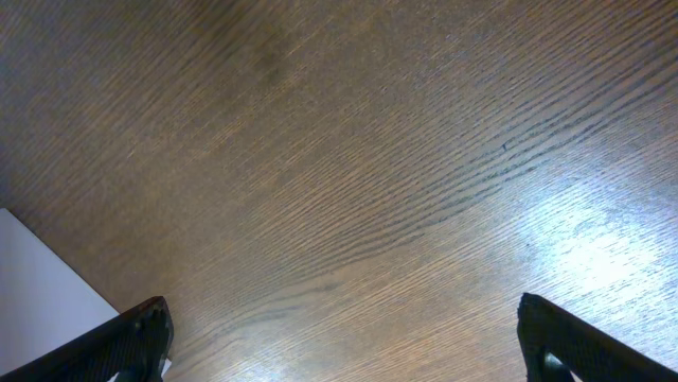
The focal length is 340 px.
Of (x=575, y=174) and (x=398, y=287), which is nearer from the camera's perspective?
(x=575, y=174)

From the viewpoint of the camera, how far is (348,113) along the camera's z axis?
22.1cm

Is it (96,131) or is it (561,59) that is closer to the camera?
(561,59)

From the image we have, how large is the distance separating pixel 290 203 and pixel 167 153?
9.5 centimetres

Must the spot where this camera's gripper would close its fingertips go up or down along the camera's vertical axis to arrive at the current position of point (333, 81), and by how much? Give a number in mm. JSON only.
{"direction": "up", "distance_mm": 103}

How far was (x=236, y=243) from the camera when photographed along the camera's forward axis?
0.262 meters

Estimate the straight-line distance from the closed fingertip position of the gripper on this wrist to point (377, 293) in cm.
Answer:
17.4

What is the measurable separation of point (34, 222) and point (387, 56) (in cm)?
30.8

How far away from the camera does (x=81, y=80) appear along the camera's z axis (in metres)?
0.237

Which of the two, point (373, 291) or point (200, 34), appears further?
point (373, 291)

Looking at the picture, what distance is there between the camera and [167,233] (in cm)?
26.7

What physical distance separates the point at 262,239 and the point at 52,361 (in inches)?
7.70

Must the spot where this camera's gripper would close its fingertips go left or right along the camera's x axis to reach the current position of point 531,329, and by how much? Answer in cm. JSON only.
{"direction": "right", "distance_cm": 5.1}

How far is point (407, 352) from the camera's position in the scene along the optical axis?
27.4 centimetres

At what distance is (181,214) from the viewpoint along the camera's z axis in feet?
0.853

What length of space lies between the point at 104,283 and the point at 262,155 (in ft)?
0.618

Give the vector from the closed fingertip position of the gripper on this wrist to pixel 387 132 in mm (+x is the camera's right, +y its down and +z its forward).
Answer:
(33, -72, 127)

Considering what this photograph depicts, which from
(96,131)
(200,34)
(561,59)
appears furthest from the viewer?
(96,131)

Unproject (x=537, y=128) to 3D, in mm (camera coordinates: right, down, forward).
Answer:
(124, -37, 209)

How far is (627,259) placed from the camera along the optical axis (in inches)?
8.98

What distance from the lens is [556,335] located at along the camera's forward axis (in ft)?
0.255

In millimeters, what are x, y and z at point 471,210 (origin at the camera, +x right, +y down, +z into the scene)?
(92, 14, 231)

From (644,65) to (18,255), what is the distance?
0.445 m

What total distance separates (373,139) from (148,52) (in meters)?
0.158

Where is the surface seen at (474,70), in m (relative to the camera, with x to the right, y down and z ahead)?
(0.082, -0.071, 0.204)

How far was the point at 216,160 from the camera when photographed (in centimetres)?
24.2

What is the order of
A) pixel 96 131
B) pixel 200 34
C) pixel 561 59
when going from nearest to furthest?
1. pixel 561 59
2. pixel 200 34
3. pixel 96 131
